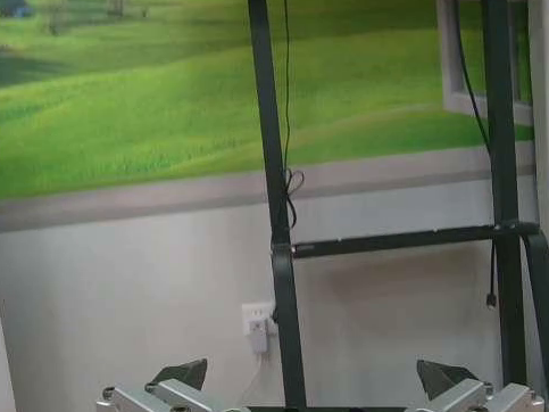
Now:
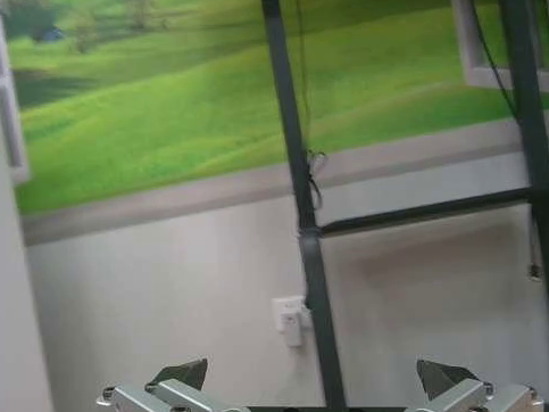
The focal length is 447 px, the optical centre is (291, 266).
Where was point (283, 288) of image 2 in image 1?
[253, 294]
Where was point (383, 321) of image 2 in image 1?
[347, 332]
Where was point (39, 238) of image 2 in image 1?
[2, 226]
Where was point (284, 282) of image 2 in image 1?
[254, 288]
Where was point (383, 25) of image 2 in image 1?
[369, 40]
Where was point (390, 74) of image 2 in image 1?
[372, 91]
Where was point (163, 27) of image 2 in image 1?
[142, 16]
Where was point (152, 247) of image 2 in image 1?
[122, 245]
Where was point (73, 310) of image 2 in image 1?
[36, 302]
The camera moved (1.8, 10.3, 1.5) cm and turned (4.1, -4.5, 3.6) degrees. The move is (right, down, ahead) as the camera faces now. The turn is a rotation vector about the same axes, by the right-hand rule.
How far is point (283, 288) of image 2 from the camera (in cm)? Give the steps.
In image 1: (253, 294)
Lens distortion: small
Corrected for the turn = (253, 294) rotated by (-4.1, 4.5, -3.6) degrees = (291, 327)
Parallax in y = 327 − 288 = 39 px
Pixels from centre = 327 − 266 = 61 px
Depth = (focal length × move down − pixels from centre × move ahead) ÷ parallax = (447 × 10.3 − 61 × 1.5) ÷ 39 = (4604.1 − 91.5) ÷ 39 = 4512.6 ÷ 39 = 115.7 cm
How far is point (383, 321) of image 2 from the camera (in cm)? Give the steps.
In image 1: (347, 332)
Lens distortion: small
Corrected for the turn = (347, 332) rotated by (-4.1, 4.5, -3.6) degrees = (389, 361)
Parallax in y = 361 − 321 = 40 px
Pixels from centre = 361 − 266 = 95 px
Depth = (focal length × move down − pixels from centre × move ahead) ÷ parallax = (447 × 10.3 − 95 × 1.5) ÷ 40 = (4604.1 − 142.5) ÷ 40 = 4461.6 ÷ 40 = 111.5 cm
